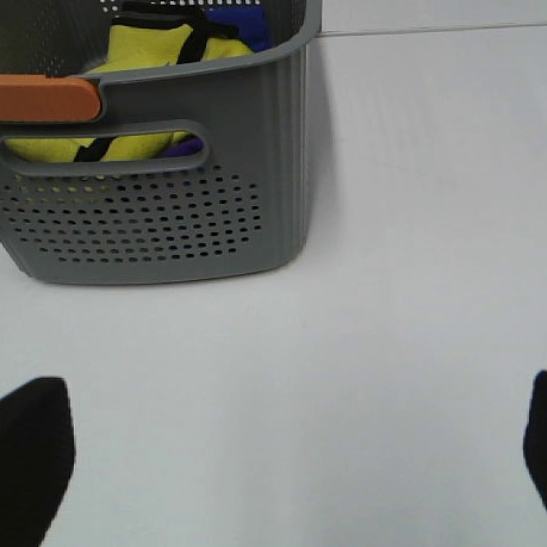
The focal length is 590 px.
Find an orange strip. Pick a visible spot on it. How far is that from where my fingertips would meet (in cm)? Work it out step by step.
Where the fingertips would meet: pixel (297, 414), depth ≈ 12.1 cm
Orange strip: pixel (8, 95), depth ≈ 29.2 cm
Ahead = object depth − fingertip depth = 29.2 − 12.1 = 17.1 cm
Right of the fingertips ≈ -14.2 cm
Down from the fingertips ≈ -11.3 cm
Total distance = √(ahead² + right² + down²) = √(17.1² + (-14.2)² + (-11.3)²) = 24.9 cm
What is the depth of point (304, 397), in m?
0.377
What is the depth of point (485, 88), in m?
0.570
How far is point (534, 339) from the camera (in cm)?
39.6
